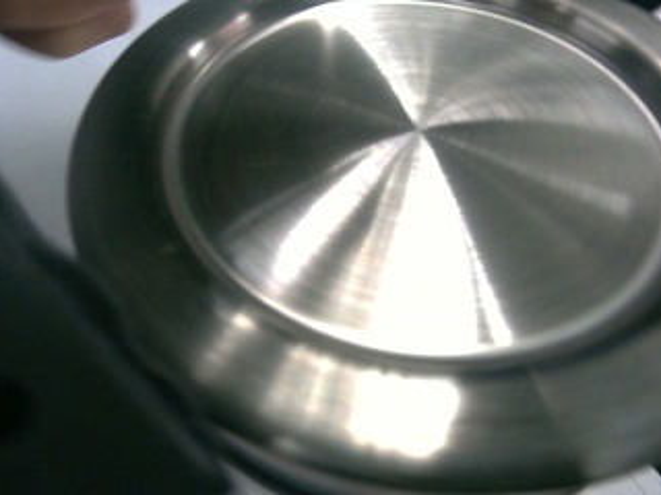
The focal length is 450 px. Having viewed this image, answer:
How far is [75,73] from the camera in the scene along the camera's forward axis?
0.296 m

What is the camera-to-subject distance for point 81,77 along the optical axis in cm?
29.3

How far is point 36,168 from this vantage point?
0.247 metres

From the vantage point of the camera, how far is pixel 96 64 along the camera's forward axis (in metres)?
0.301

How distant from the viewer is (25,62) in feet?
0.988
